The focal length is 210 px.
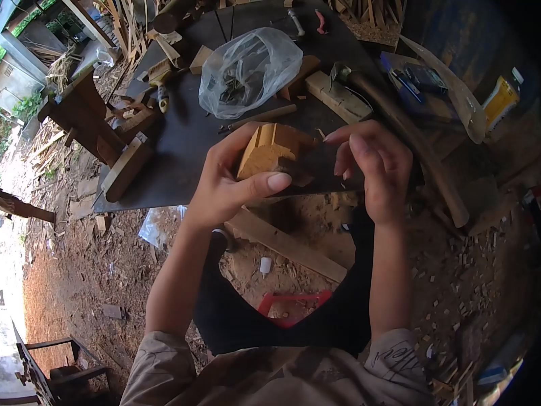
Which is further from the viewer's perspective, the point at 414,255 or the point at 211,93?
the point at 414,255

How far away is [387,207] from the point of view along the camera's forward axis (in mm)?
184

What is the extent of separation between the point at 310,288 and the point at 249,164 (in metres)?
0.964

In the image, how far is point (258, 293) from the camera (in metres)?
1.024

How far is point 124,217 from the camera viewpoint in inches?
48.61

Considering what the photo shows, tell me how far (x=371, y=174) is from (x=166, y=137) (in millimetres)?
323

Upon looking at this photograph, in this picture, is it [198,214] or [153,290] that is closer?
[198,214]

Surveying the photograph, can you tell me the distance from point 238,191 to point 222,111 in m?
0.185

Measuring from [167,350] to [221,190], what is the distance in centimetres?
24.9

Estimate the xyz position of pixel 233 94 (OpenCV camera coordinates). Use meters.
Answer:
(-0.059, -0.188, 0.320)

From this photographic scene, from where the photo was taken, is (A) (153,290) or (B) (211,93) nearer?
(A) (153,290)

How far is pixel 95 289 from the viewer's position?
112.3 cm

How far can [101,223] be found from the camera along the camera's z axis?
123.1 cm

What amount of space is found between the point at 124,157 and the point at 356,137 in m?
0.335

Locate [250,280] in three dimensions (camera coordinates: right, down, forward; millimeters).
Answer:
(-101, 415, 1056)

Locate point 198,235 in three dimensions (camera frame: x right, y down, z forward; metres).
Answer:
(-0.087, 0.039, 0.241)

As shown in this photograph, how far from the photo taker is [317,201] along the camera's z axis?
104.1 centimetres

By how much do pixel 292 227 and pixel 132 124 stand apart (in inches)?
32.99

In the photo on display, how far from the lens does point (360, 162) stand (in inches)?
6.40

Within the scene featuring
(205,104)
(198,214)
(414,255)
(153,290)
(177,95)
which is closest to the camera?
(198,214)

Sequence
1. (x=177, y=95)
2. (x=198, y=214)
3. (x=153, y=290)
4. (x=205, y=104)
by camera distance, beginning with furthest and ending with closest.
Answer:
(x=177, y=95)
(x=205, y=104)
(x=153, y=290)
(x=198, y=214)

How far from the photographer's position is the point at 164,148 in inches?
12.35

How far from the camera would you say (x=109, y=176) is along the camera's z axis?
0.898ft
